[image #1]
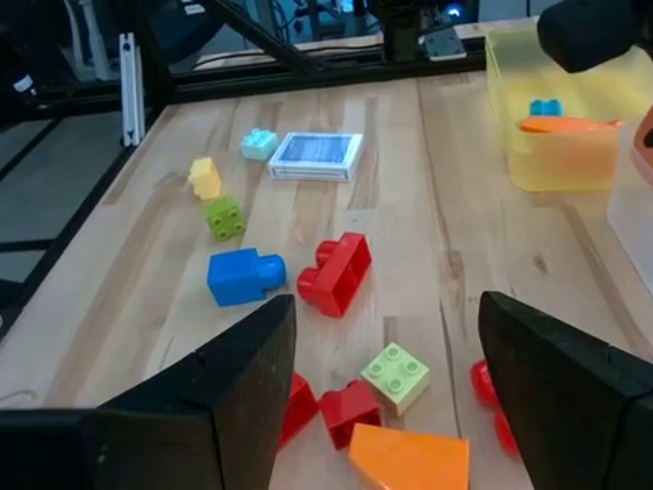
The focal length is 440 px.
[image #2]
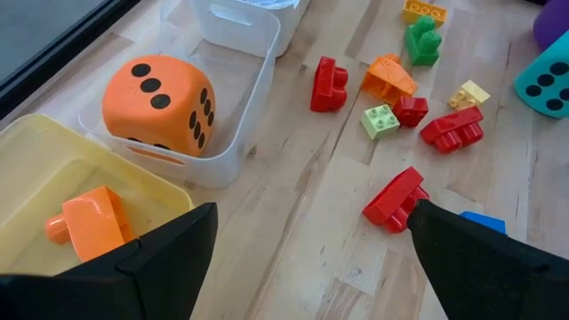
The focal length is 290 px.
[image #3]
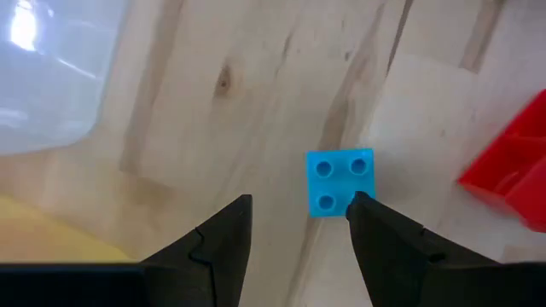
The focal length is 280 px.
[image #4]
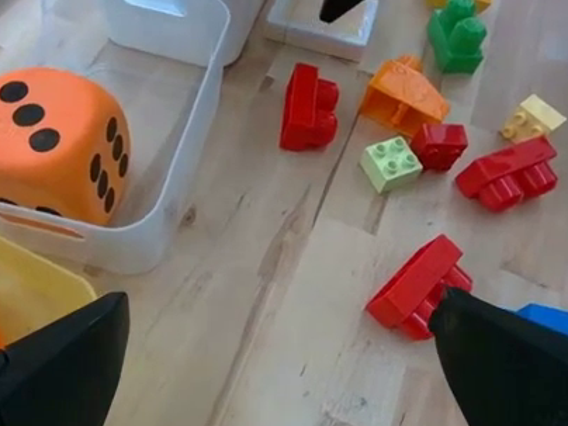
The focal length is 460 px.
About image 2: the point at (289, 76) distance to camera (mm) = 385
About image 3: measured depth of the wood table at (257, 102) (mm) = 155
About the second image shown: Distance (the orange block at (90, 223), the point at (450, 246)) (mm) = 277
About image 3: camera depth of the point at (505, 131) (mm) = 141
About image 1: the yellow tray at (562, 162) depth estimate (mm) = 385
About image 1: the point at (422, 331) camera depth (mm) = 319
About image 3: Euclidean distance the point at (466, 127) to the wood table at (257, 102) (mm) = 112
